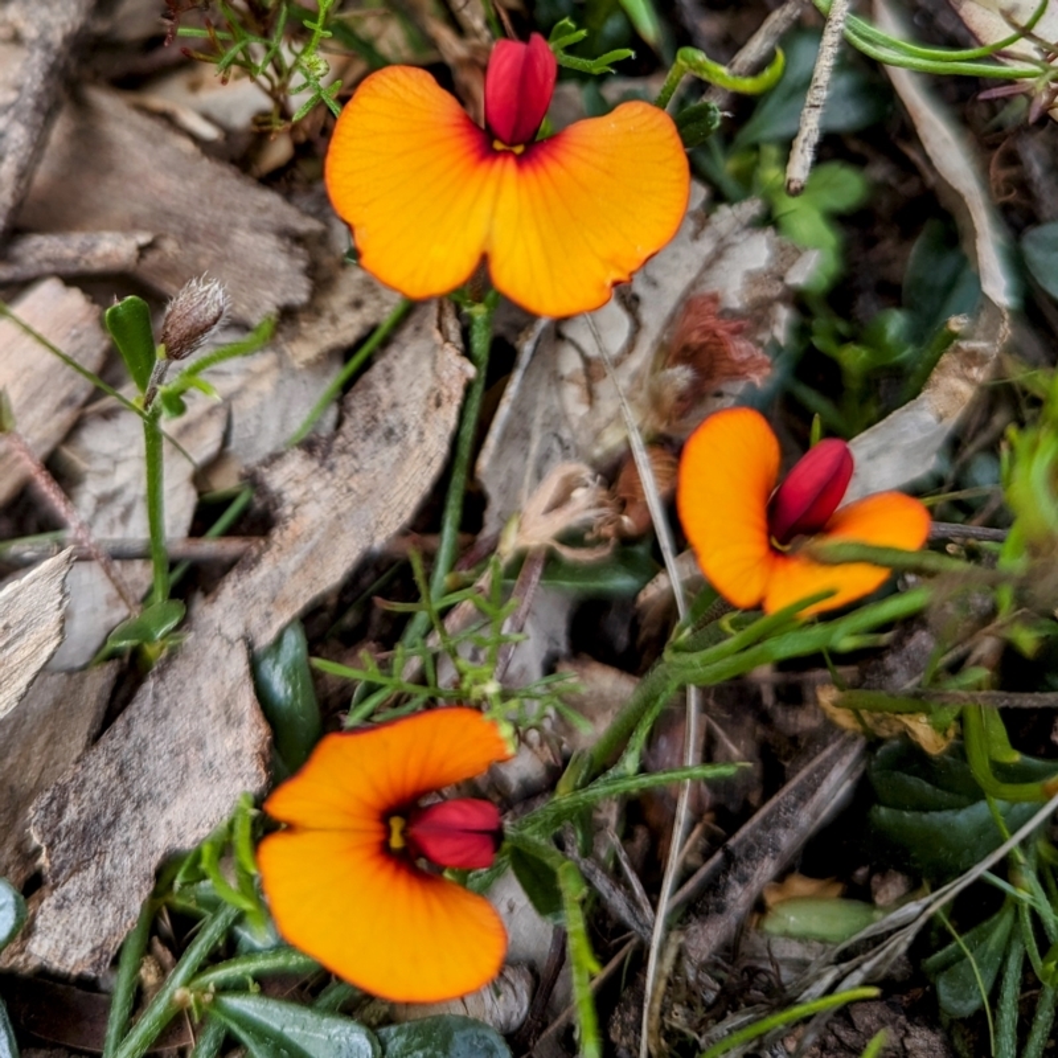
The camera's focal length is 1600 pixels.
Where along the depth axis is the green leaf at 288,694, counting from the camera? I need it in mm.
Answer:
Roughly 89 millimetres from the viewpoint.
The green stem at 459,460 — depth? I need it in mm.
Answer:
Around 94 millimetres.
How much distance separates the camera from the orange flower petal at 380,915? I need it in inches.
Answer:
3.0 inches or so.
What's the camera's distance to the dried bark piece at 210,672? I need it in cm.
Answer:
Maybe 9.0 centimetres.
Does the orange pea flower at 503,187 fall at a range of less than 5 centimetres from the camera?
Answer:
No.
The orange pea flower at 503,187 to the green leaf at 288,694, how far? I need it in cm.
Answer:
Somewhere around 3.0 centimetres.
